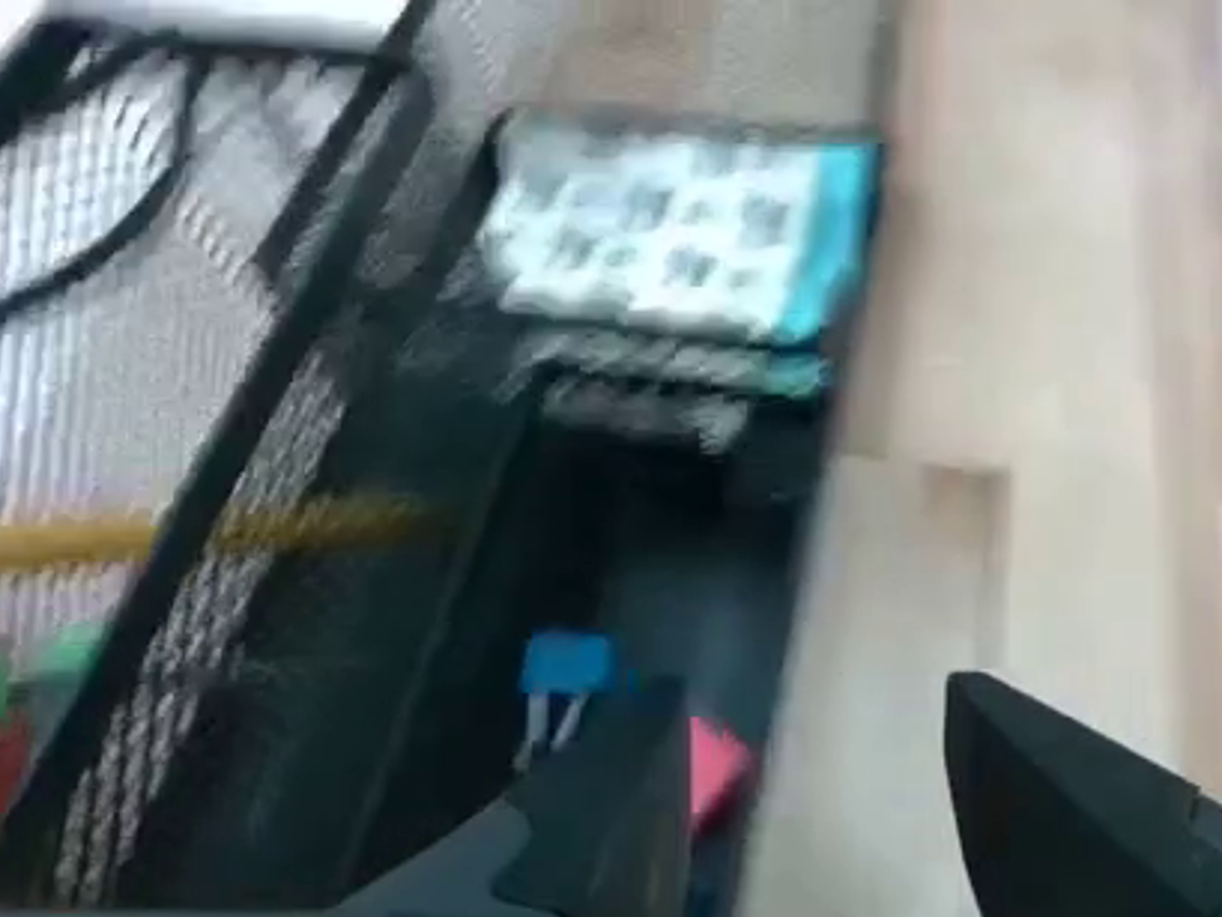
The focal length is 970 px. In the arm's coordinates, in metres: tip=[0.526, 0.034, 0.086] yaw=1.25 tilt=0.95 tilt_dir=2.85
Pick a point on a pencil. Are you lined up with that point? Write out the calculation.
Pencil: at (97, 539)
Spot straight below the gripper: (809, 863)
Gap right in the picture ~ -0.086 m
Gap up in the picture ~ 0.020 m
Picture right, in the arm's axes = (cos(yaw), sin(yaw)) = (cos(1.25), sin(1.25)) = (0.315, 0.949)
Picture up, in the arm's axes = (-sin(yaw), cos(yaw)) = (-0.949, 0.315)
Move = gap right * picture right + gap up * picture up = -0.086 * (0.315, 0.949) + 0.020 * (-0.949, 0.315) = (-0.046, -0.075) m
Target = tip + move = (0.526, 0.034) + (-0.046, -0.075) = (0.480, -0.041) m
Length of the move = sqrt((-0.046)**2 + (-0.075)**2) = 0.088 m
Lined up (within 0.02 m)? 0.088 >= 0.02, so no
